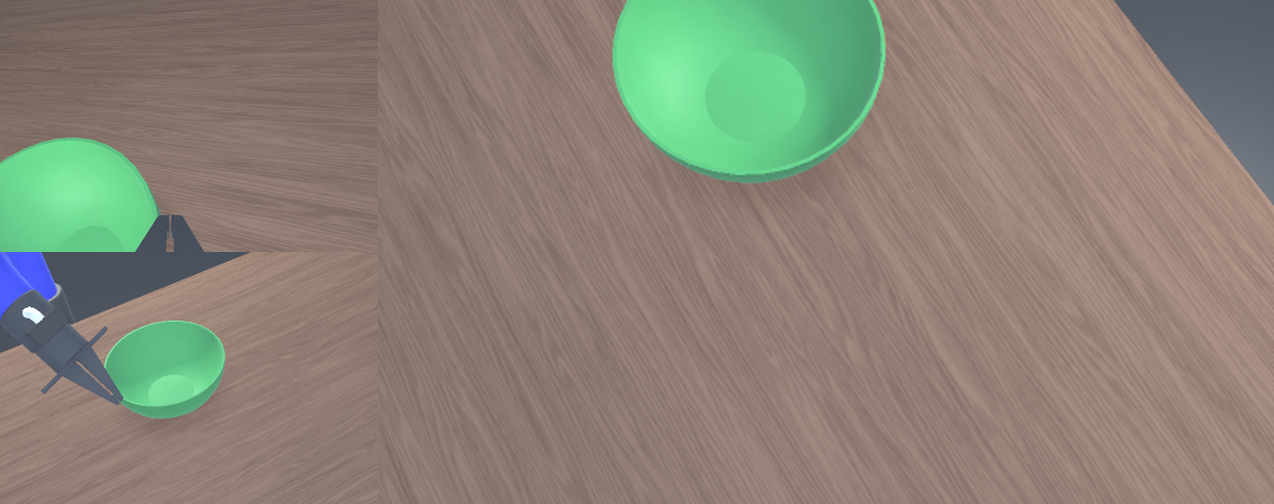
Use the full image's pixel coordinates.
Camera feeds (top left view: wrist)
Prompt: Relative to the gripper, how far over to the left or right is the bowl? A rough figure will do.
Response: Left 14 cm.

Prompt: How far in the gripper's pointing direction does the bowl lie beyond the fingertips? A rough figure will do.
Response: ~8 cm.

